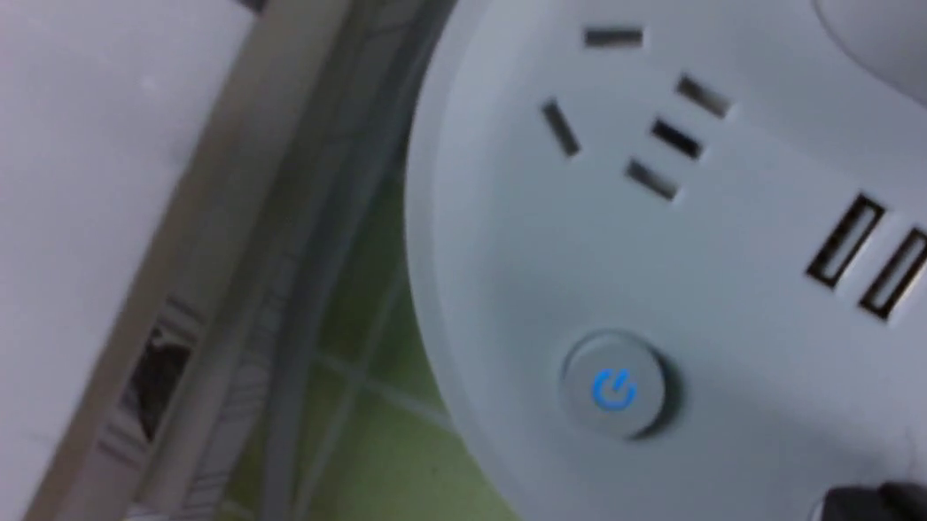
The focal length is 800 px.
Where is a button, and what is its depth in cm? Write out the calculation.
Location: (611, 388)
Edge pixels: (563, 368), (664, 399)
Size in the image = sqrt((664 - 563)^2 + (399 - 368)^2) = 106 px
Actual size: about 1.5 cm
Depth = focal length * actual size / size in the image = 800 * 1.5 / 106 = 11.3 cm
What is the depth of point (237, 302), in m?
0.14
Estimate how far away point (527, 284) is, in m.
0.12
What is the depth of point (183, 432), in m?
0.15
